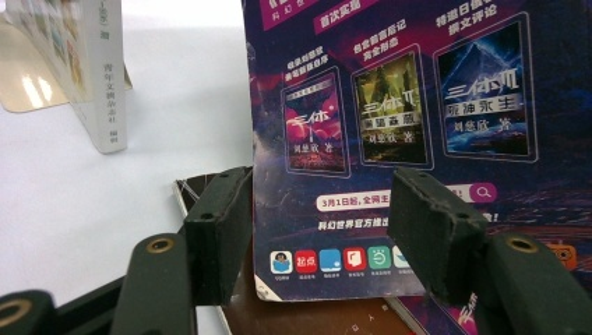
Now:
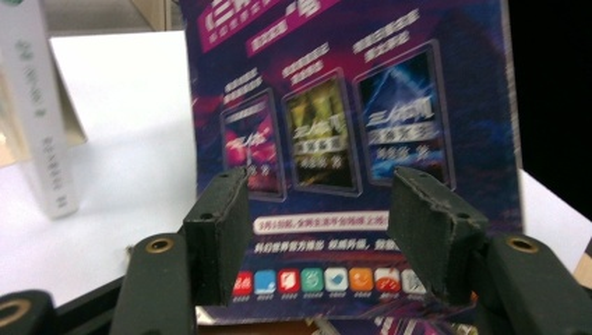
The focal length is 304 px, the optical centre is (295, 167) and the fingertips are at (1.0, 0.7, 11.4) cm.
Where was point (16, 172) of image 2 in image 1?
[69, 110]
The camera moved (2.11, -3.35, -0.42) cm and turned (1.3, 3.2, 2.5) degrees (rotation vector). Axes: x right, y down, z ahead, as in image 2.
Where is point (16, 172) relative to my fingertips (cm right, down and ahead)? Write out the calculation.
Same point in image 1: (69, 110)
Lens distortion: small
Corrected for the turn = (69, 110) rotated by (-1.3, -3.2, -2.5) degrees = (40, 125)
Parallax in y = 125 − 172 = -47 px
Pixels from centre = 125 − 167 = -42 px
Depth = (focal length × move down − pixels from centre × move ahead) / parallax = (304 × (-3.35) − (-42) × (-0.42)) / (-47) = (-1018.4 − 17.64) / (-47) = -1036.04 / (-47) = 22.0 cm
Right of the camera ≈ -20.5 cm
Down from the camera ≈ 0.3 cm
Offset = (right, down, depth) − fingertips = (-20.5, 0.3, 22.0) − (1.0, 0.7, 11.4) = (-21.5, -0.4, 10.6) cm
Between the fingers? no
